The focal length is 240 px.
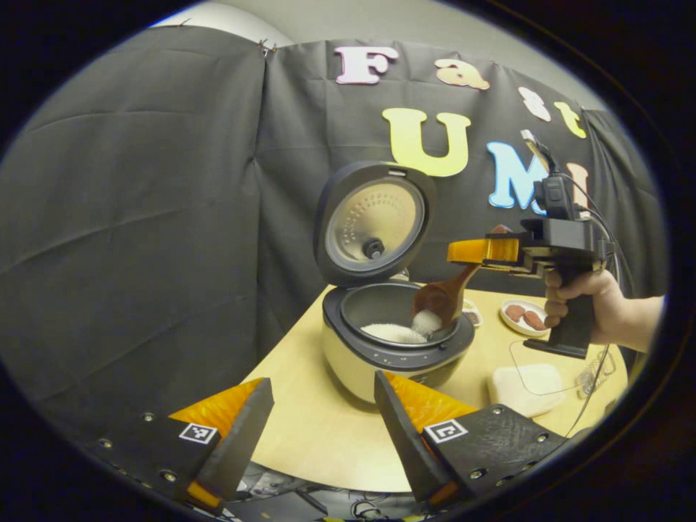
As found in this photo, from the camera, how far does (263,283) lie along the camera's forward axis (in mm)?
1016

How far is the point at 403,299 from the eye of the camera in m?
0.501

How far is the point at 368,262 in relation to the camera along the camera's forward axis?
1.565ft

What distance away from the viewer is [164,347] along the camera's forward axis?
54.1cm

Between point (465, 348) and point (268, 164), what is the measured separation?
0.958 meters

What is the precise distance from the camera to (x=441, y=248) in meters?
0.896

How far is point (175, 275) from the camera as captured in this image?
59.2cm

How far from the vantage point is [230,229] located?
767 millimetres

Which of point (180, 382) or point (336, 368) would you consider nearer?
point (336, 368)

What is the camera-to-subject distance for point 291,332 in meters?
0.545

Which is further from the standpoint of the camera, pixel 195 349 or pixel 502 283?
pixel 502 283

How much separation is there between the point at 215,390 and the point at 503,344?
1.081 metres

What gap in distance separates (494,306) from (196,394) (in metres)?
1.215

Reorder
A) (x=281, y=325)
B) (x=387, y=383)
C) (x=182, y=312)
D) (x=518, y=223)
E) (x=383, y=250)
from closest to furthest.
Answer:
(x=387, y=383) < (x=383, y=250) < (x=182, y=312) < (x=518, y=223) < (x=281, y=325)

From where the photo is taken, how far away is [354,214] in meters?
0.397

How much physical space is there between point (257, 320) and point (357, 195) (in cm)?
87.6

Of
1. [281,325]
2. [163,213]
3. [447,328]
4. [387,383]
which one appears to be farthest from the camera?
[281,325]

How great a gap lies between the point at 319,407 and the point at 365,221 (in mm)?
395

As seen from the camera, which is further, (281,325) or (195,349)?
(281,325)

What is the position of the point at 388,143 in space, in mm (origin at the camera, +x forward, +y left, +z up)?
(796, -170, 524)

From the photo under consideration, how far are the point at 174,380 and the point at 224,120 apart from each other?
3.703ft

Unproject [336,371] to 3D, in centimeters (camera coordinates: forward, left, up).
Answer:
(37.0, 1.7, -22.4)

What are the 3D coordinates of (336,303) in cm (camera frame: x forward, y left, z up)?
(42.3, 2.0, -8.9)
